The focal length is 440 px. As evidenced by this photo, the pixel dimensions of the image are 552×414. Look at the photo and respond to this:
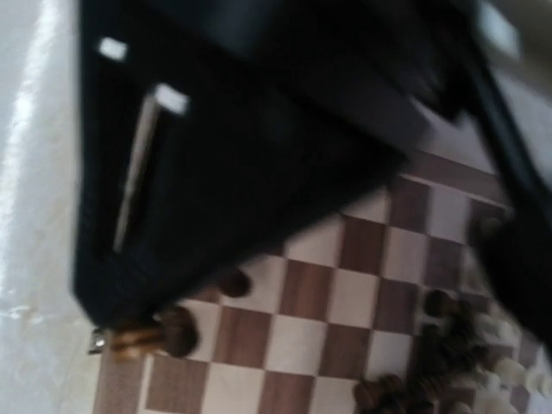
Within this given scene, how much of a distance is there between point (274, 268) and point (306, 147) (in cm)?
17.7

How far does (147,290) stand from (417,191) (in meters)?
0.21

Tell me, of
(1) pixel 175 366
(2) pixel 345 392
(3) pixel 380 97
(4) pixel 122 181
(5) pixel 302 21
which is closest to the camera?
(5) pixel 302 21

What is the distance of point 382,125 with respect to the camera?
74mm

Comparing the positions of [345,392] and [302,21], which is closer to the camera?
[302,21]

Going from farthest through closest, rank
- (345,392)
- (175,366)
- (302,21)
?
(345,392)
(175,366)
(302,21)

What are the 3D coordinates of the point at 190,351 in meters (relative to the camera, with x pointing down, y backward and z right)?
(0.058, -0.171, -0.033)

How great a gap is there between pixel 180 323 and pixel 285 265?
2.92 inches

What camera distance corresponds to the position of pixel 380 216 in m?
0.26

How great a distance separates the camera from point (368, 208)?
0.832 ft

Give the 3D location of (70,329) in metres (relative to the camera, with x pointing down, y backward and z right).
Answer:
(0.068, -0.227, -0.112)

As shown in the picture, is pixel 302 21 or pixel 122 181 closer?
pixel 302 21

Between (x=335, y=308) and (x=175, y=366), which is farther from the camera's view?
(x=335, y=308)

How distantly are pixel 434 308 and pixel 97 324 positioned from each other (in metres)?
0.20

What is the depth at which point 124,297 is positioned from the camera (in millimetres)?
92

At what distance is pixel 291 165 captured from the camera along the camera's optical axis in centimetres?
6.5

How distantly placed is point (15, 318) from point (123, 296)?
174 mm

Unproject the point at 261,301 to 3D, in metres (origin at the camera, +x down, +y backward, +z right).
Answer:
(0.050, -0.232, -0.005)

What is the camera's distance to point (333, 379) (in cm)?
23.7

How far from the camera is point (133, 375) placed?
211 mm

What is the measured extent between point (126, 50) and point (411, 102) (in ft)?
0.17

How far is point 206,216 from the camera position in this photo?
0.230 ft

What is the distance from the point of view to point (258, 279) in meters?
0.23
